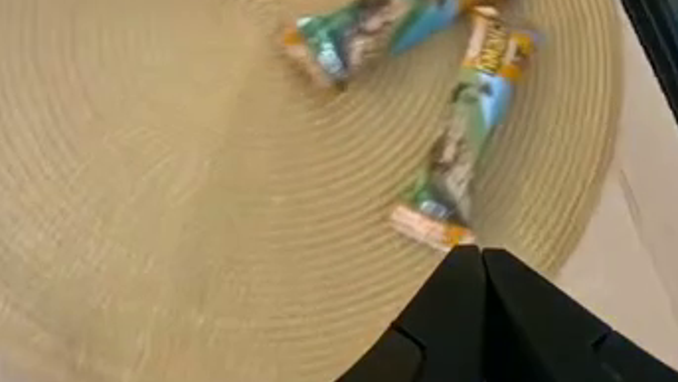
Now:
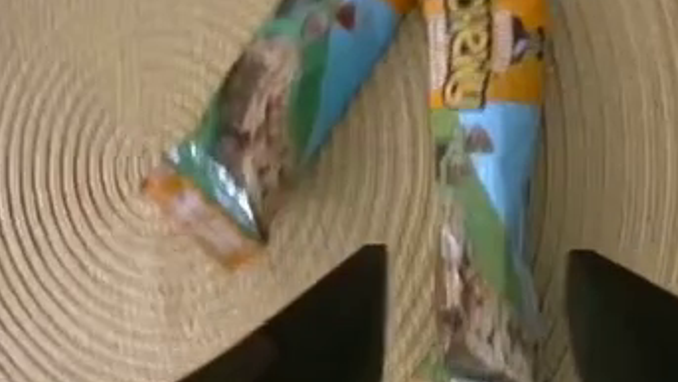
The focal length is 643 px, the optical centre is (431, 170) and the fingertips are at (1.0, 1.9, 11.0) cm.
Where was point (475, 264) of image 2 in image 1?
[467, 143]
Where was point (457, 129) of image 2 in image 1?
[476, 80]
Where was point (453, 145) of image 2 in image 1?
[472, 86]
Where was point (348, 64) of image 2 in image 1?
[431, 24]
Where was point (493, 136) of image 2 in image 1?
[494, 90]
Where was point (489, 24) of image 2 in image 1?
[506, 42]
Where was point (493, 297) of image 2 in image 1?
[470, 163]
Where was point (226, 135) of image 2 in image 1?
[353, 25]
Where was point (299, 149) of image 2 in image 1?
[388, 50]
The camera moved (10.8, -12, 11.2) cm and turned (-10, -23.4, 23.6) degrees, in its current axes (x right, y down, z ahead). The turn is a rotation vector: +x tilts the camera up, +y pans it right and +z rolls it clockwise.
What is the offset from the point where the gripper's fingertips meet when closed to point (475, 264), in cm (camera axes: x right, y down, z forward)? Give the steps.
Match in image 1: (467, 143)
Lens distortion: small
Corrected for the turn = (467, 143) rotated by (10, 23.4, -23.6) degrees = (708, -52)
Parallax in y = -52 - 264 = -316 px
Pixels from centre = -52 - 170 = -222 px
Depth = (focal length * move down - pixels from centre * move ahead) / parallax = (643 * (-12) - (-222) * 11.2) / (-316) = (-7716 - (-2486.4)) / (-316) = -5229.6 / (-316) = 16.5 cm
Right of the camera = (x - centre x) * depth / focal length = (475 - 431) * 16.5 / 643 = 1.1 cm
Down from the camera = (y - centre y) * depth / focal length = (264 - 170) * 16.5 / 643 = 2.4 cm
Offset = (right, down, depth) - fingertips = (1.1, 2.4, 16.5) - (1.0, 1.9, 11.0) = (0.1, 0.5, 5.5) cm
Between the fingers? no
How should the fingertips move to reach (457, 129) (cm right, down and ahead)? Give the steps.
Match in image 1: (476, 80)
Lens distortion: small
Corrected for the turn = (476, 80) rotated by (10, 23.4, -23.6) degrees = (691, -125)
Parallax in y = -125 - 129 = -254 px
Pixels from centre = -125 - 170 = -295 px
Depth = (focal length * move down - pixels from centre * move ahead) / parallax = (643 * (-12) - (-295) * 11.2) / (-254) = (-7716 - (-3304)) / (-254) = -4412 / (-254) = 17.4 cm
Right of the camera = (x - centre x) * depth / focal length = (457 - 431) * 17.4 / 643 = 0.7 cm
Down from the camera = (y - centre y) * depth / focal length = (129 - 170) * 17.4 / 643 = -1.1 cm
Offset = (right, down, depth) - fingertips = (0.7, -1.1, 17.4) - (1.0, 1.9, 11.0) = (-0.3, -3.0, 6.4) cm
Between the fingers? no
